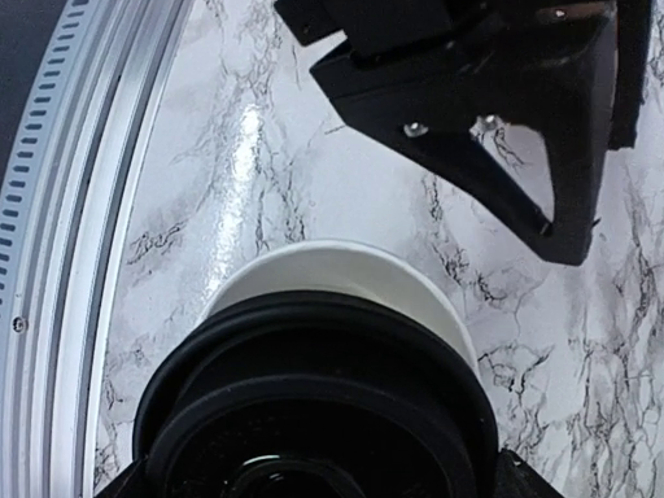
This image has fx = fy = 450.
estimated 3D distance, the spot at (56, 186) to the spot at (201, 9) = 6.1in
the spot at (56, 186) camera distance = 10.3in
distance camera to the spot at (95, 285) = 9.9in
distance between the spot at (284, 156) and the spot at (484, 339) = 5.8in
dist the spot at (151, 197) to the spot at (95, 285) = 2.6in
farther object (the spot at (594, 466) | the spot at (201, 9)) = the spot at (201, 9)
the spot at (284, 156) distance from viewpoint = 9.7in
